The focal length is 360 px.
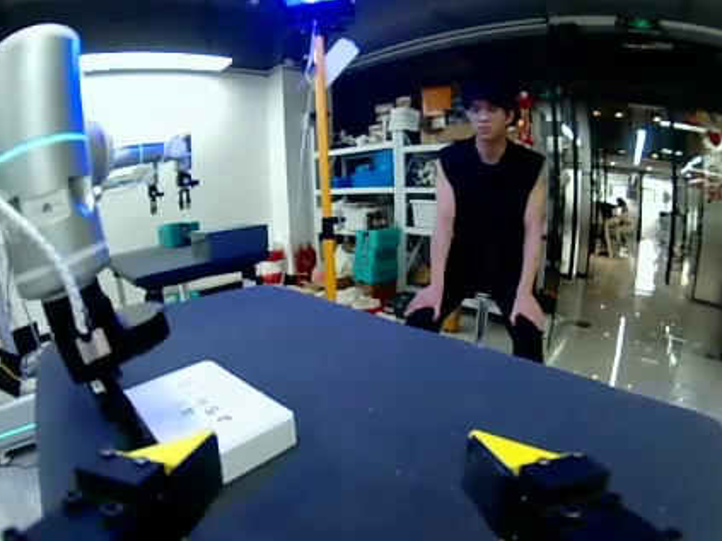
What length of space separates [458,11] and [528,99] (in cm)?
113.4

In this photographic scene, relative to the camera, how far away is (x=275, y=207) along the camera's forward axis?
12.885 ft

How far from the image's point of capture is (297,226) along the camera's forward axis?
3.921 m

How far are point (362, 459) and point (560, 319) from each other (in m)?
2.992

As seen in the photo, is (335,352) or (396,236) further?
(396,236)

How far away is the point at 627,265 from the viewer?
175.52 inches

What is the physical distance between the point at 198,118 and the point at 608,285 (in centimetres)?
510.8

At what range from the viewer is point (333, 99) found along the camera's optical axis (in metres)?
3.995

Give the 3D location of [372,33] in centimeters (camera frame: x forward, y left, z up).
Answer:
(300.5, -15.5, 237.6)

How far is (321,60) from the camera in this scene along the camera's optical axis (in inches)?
43.93

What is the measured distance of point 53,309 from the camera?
0.216 meters

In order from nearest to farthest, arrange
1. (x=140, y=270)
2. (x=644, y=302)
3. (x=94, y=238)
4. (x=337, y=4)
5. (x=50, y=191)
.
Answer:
(x=50, y=191), (x=94, y=238), (x=337, y=4), (x=140, y=270), (x=644, y=302)

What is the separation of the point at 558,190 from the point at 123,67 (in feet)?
12.559

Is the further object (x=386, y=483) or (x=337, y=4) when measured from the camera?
(x=337, y=4)

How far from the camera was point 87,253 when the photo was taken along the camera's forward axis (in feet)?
0.733

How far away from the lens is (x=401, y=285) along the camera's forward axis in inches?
128.38

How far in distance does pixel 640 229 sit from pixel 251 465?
233.21 inches

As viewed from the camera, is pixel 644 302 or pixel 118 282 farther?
pixel 644 302

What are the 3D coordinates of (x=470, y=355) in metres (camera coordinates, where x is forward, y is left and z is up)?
(0.589, -0.191, -0.145)

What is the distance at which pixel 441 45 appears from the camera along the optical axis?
2.920 metres

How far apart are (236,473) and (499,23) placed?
3.530 m

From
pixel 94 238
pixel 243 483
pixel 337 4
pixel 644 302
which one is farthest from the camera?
pixel 644 302

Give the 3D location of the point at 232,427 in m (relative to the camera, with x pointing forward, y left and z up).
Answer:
(0.326, 0.131, -0.161)
